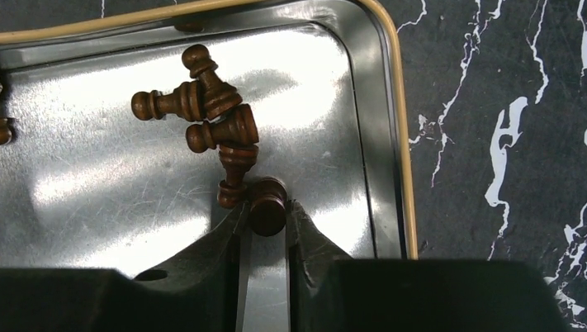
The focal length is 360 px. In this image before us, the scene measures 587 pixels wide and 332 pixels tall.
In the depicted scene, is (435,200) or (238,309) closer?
(238,309)

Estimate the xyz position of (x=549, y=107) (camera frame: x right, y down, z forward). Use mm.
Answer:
(119, -27, 167)

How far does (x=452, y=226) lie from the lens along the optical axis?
0.173 m

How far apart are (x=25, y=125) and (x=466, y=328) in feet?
0.556

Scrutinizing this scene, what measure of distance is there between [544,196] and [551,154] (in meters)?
0.020

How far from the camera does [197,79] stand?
13.8cm

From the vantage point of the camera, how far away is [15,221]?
0.486 ft

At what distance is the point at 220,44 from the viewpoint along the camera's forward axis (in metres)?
0.143

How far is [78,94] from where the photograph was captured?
142mm

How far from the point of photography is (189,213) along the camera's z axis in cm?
15.6

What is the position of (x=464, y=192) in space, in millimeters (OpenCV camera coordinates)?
(81, 12, 170)

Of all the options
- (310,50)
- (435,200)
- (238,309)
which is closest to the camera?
(238,309)

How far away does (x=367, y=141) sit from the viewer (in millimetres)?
152

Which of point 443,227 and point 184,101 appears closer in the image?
point 184,101

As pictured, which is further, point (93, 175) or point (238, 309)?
point (93, 175)

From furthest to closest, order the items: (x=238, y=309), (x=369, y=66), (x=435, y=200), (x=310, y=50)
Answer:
(x=435, y=200)
(x=310, y=50)
(x=369, y=66)
(x=238, y=309)

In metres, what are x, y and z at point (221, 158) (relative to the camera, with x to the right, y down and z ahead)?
(-0.028, -0.003, 0.139)

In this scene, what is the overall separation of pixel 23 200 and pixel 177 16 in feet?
0.366

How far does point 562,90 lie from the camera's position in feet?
0.547

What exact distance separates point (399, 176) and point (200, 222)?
9.0 centimetres

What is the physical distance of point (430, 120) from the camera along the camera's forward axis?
0.534ft

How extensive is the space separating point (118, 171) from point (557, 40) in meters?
0.203

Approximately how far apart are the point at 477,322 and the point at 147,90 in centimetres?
14.3
